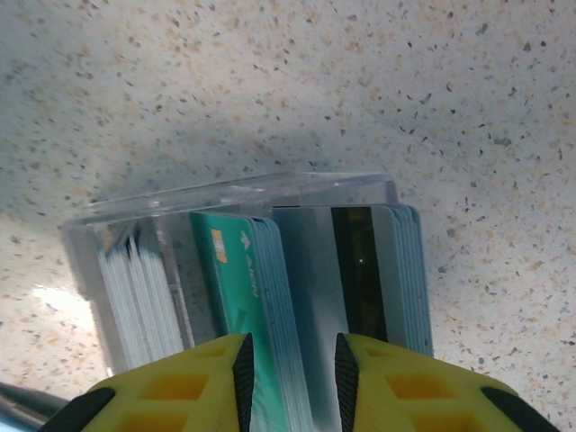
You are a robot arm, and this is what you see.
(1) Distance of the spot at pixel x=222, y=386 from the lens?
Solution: 2.5 in
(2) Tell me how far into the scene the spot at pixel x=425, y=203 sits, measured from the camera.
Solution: 6.1 in
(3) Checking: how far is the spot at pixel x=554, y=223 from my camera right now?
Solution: 6.2 in
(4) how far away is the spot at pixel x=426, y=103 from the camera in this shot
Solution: 5.8 in
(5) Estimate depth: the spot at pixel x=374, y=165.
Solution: 6.0 in
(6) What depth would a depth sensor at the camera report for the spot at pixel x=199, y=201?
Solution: 5.9 in
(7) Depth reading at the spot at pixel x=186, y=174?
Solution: 6.0 in
